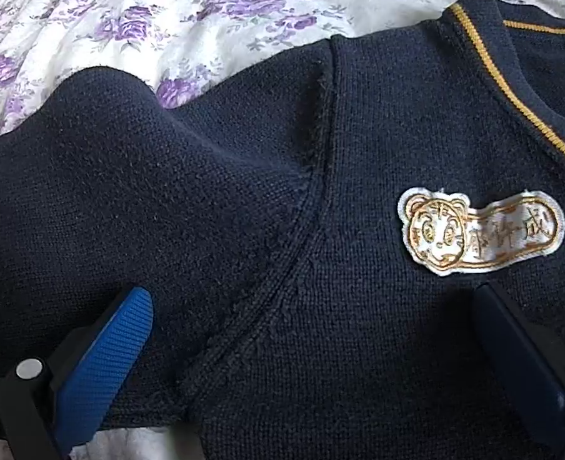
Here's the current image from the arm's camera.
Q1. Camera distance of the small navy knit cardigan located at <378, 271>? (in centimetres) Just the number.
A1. 10.6

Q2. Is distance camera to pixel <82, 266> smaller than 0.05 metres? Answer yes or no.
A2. no

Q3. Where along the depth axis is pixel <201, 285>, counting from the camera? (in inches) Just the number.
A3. 4.2

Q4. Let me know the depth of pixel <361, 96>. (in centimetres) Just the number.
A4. 12.7

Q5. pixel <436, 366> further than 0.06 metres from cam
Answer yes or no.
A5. yes

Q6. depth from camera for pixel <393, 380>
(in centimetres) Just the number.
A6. 9.4

